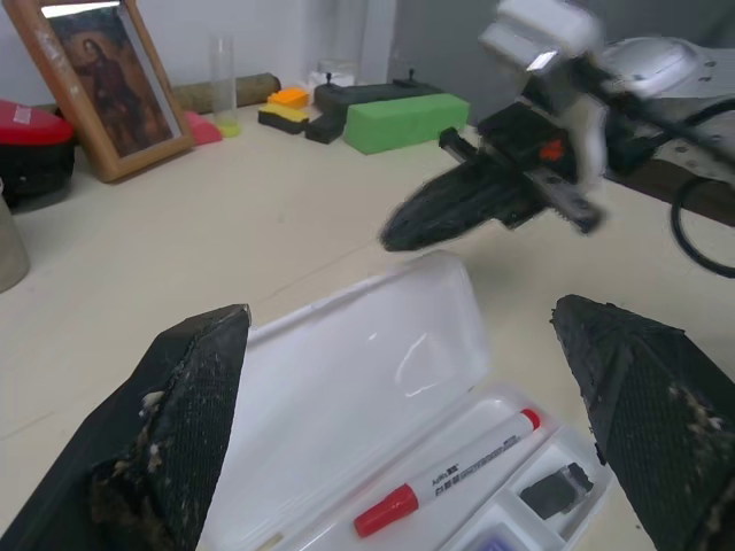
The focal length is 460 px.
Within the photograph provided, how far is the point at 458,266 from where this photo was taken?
0.302m

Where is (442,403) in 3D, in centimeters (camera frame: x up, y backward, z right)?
(-8.4, -30.2, 4.8)

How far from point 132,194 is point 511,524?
464 mm

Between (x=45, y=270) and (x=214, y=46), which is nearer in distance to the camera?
(x=45, y=270)

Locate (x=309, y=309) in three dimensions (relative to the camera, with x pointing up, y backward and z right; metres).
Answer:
(-0.017, -0.240, -0.032)

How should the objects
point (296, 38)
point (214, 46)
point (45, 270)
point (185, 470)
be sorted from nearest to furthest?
point (185, 470)
point (45, 270)
point (214, 46)
point (296, 38)

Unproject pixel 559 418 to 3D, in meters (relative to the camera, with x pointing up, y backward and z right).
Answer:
(-0.096, -0.307, 0.127)

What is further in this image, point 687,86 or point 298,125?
point 298,125

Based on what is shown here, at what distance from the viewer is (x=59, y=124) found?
0.450 meters

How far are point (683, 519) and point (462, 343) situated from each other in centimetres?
25.1

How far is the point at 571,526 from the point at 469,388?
99mm

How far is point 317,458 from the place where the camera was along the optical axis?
9.90 inches

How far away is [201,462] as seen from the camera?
7.3 centimetres

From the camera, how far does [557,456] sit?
0.932 ft

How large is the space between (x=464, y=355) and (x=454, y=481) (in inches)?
3.34

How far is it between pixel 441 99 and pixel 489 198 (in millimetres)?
525

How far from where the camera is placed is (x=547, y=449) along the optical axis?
0.287 meters

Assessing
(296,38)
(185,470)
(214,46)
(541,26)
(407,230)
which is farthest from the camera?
(296,38)

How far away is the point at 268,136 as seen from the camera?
25.93 inches

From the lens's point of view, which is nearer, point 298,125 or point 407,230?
point 407,230

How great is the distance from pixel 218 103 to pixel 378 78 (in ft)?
1.526

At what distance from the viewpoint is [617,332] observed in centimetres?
8.2

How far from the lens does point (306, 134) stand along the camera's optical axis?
0.658 m
